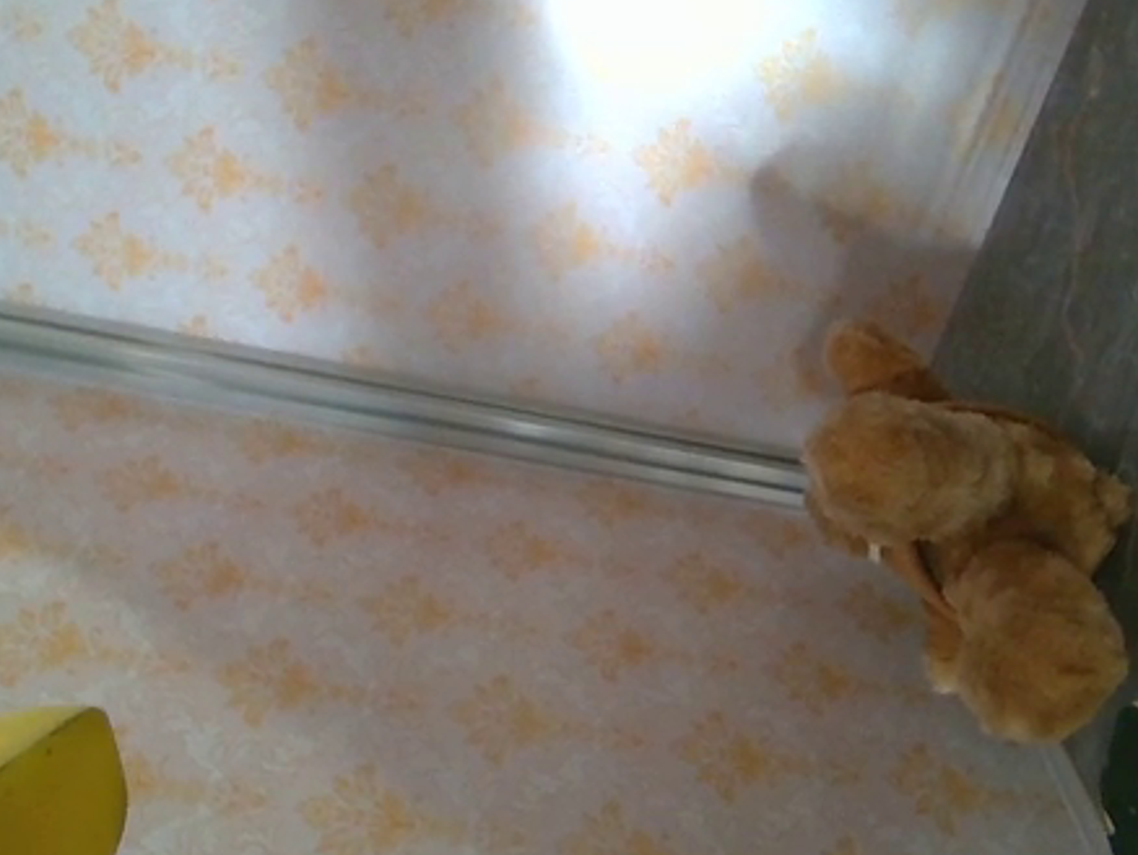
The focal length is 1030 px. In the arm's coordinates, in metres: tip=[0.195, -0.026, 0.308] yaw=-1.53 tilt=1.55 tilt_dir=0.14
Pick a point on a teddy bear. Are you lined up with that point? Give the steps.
Teddy bear: at (975, 502)
Spot straight below the gripper: right of the picture
Gap right in the picture ≈ -0.160 m
Gap up in the picture ≈ 0.285 m
Picture right, in the arm's axes = (cos(yaw), sin(yaw)) = (cos(-1.53), sin(-1.53)) = (0.041, -0.999)
Picture up, in the arm's axes = (-sin(yaw), cos(yaw)) = (0.999, 0.041)
Move = gap right × picture right + gap up × picture up = -0.160 × (0.041, -0.999) + 0.285 × (0.999, 0.041) = (0.278, 0.172) m
Target = tip + move = (0.195, -0.026) + (0.278, 0.172) = (0.473, 0.146) m
Distance to move = √(0.278² + 0.172²) = 0.327 m
Lined up (within 0.02 m)? 0.327 ≥ 0.02, so no
